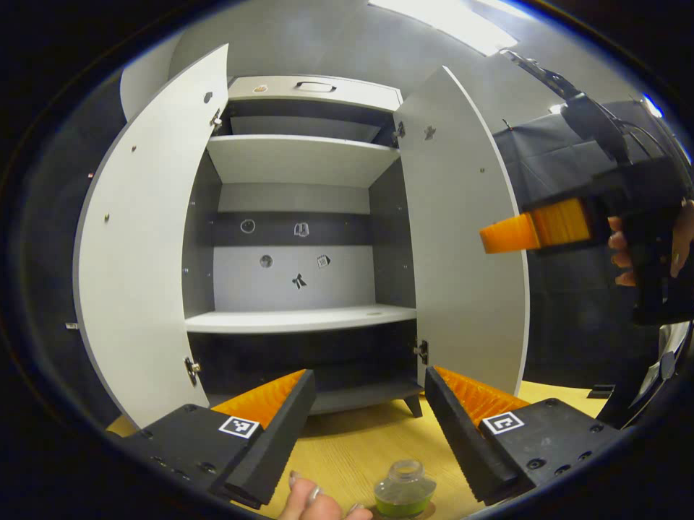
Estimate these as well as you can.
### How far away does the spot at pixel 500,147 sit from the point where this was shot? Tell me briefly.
About 96.4 centimeters from the camera.

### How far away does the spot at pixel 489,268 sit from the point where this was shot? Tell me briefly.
About 28.6 centimeters from the camera.

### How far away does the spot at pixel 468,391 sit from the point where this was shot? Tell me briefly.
About 9.3 centimeters from the camera.

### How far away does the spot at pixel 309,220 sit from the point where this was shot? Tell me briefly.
About 69.9 centimeters from the camera.

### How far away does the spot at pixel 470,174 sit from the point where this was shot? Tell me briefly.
About 30.6 centimeters from the camera.

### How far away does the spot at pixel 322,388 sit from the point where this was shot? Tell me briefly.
About 47.4 centimeters from the camera.

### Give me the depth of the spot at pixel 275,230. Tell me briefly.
Roughly 66.8 centimeters.

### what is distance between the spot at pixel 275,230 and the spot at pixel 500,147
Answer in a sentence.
It comes to 129.1 centimeters.

